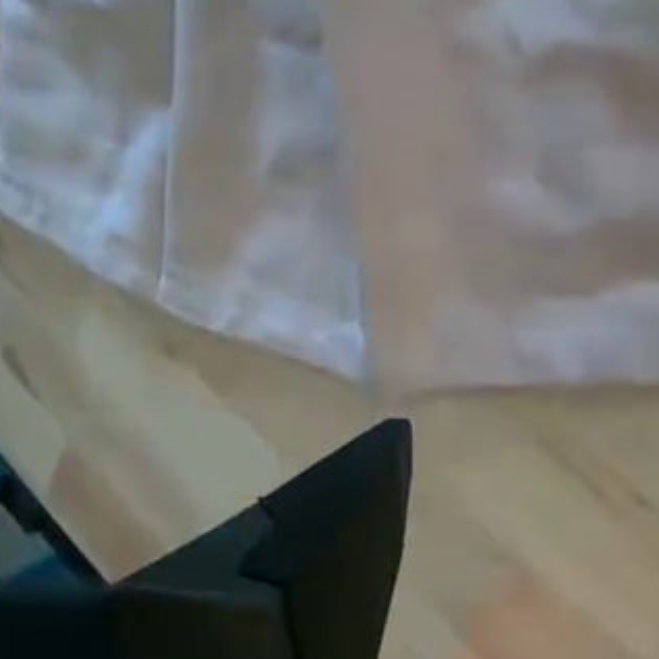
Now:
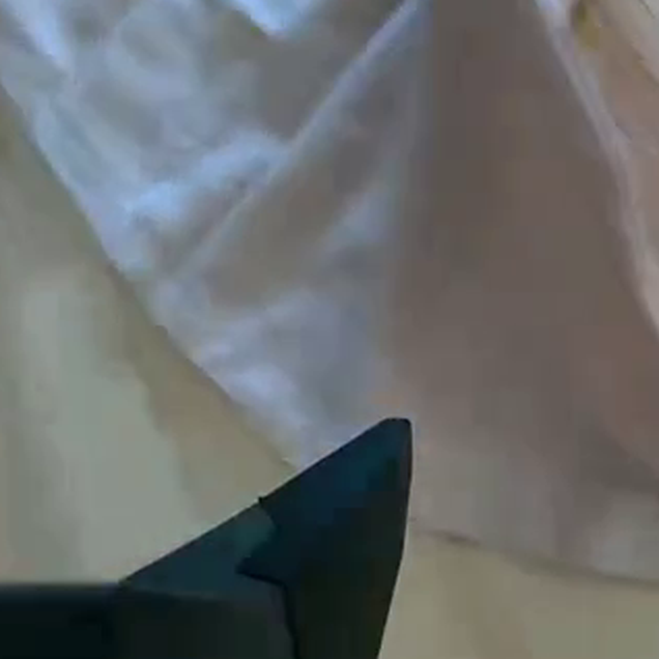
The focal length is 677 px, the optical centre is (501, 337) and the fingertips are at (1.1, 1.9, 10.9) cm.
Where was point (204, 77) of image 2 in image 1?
[85, 80]
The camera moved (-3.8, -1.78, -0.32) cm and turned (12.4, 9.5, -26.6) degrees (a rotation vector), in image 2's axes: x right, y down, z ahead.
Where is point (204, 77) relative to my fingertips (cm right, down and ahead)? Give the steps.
Same point in image 1: (85, 80)
Lens distortion: small
Corrected for the turn = (85, 80) rotated by (-12.4, -9.5, 26.6) degrees = (99, 33)
Parallax in x = 99 - 204 = -105 px
Pixels from centre = 99 - 501 = -402 px
Depth = (focal length * move right - pixels from centre * move ahead) / parallax = (677 * (-3.8) - (-402) * (-0.32)) / (-105) = (-2572.6 - 128.64) / (-105) = -2701.24 / (-105) = 25.7 cm
Right of the camera ~ -11.4 cm
Down from the camera ~ -10.0 cm
From the fingertips = (right, down, depth) - fingertips = (-11.4, -10.0, 25.7) - (1.1, 1.9, 10.9) = (-12.5, -11.9, 14.8) cm
Between the fingers? no
